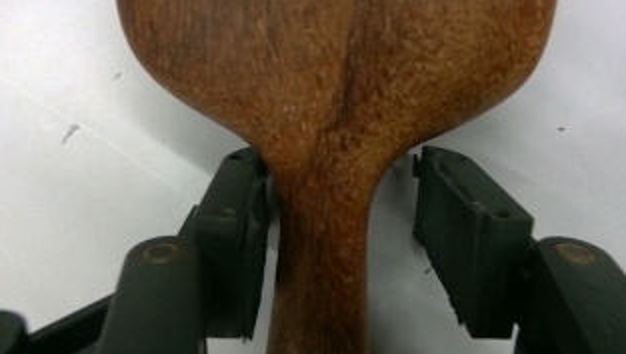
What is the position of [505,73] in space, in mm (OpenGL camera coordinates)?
(34, 18, -76)

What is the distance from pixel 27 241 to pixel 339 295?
85 millimetres

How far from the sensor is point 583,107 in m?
0.109

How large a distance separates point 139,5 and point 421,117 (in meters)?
0.051

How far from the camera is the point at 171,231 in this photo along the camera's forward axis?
0.110 m

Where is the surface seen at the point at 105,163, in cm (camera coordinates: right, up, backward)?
(-5.2, 0.4, -10.9)

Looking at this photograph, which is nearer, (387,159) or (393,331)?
(387,159)

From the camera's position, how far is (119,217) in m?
0.110

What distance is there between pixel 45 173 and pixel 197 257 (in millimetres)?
69

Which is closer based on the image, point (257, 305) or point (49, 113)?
point (257, 305)

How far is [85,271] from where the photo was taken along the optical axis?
0.362ft

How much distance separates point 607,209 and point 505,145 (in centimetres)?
3.1

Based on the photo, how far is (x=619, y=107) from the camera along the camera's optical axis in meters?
0.109

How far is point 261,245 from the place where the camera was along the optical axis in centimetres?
7.9

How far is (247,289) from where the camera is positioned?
7.0cm

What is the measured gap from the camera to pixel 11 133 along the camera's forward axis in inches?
4.25

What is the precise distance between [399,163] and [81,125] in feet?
0.262

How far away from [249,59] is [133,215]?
0.059 metres

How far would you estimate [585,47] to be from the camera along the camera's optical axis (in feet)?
0.355

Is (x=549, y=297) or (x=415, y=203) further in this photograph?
(x=415, y=203)

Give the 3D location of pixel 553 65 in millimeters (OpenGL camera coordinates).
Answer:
(61, 28, -108)
